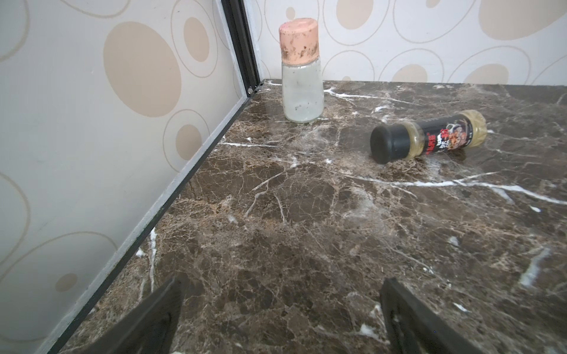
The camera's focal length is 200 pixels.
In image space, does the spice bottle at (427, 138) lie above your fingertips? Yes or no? Yes.
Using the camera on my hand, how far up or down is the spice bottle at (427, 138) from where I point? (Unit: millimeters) 29 millimeters up.
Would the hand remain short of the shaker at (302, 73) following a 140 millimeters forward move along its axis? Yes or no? Yes.
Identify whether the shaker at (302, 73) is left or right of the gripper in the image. Right.
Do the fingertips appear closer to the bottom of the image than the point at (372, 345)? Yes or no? No.
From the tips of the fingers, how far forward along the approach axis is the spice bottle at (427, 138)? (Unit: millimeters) 137 millimeters.
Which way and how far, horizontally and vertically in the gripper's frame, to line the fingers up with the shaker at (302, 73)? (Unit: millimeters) 28 millimeters right and 83 millimeters up.
